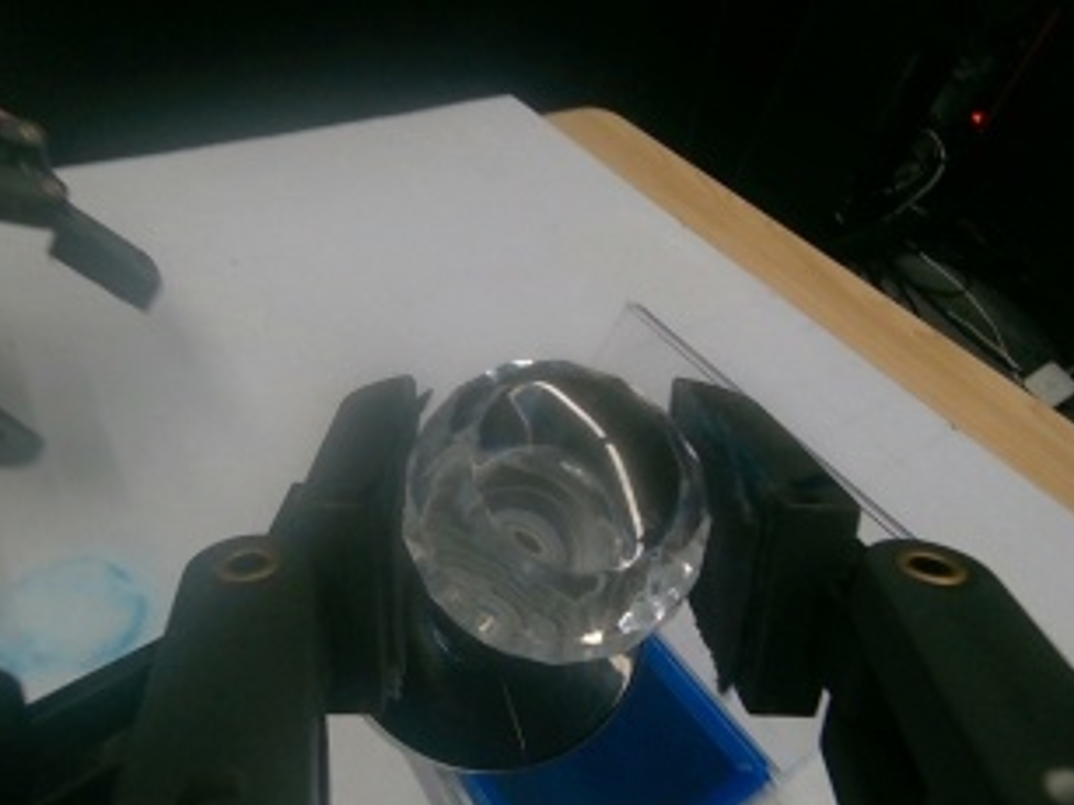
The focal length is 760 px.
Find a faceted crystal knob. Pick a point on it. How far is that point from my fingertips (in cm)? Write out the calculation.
Where the fingertips would meet: at (541, 463), depth ≈ 11.2 cm
Faceted crystal knob: at (557, 523), depth ≈ 9.0 cm
Ahead = object depth - fingertip depth = 9.0 - 11.2 = -2.2 cm
Right of the fingertips ≈ 0.0 cm
Down from the fingertips ≈ 0.6 cm
Straight-line distance = sqrt(ahead^2 + right^2 + down^2) = sqrt((-2.2)^2 + 0.0^2 + 0.6^2) = 2.3 cm
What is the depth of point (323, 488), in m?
0.080
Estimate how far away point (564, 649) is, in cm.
8.6
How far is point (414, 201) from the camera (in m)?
0.466
